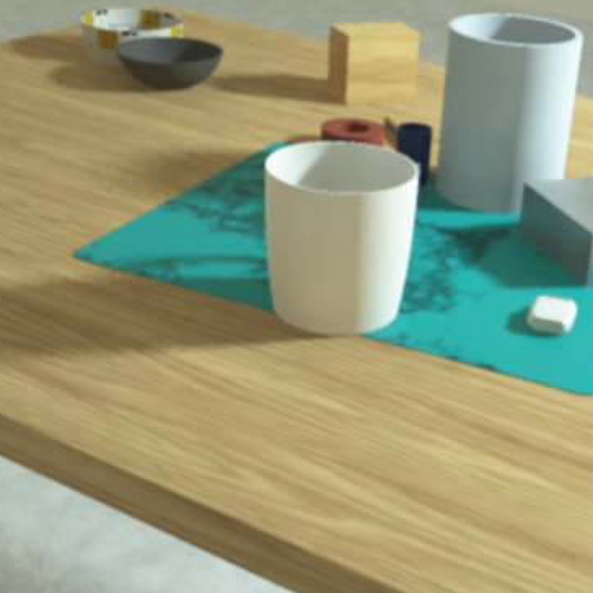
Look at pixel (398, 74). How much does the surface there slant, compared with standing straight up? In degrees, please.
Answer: 0
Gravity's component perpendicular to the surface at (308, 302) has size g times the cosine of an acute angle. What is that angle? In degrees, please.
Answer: 83
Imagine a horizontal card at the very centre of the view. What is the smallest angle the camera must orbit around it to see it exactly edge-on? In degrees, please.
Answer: 26
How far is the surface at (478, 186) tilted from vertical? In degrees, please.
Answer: 0
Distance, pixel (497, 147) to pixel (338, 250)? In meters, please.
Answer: 0.265
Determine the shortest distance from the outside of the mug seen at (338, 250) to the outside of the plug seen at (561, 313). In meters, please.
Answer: 0.086
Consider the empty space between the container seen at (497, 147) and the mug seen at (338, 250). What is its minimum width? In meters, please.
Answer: 0.144
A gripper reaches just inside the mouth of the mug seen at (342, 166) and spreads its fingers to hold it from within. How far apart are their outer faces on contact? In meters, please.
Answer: 0.095
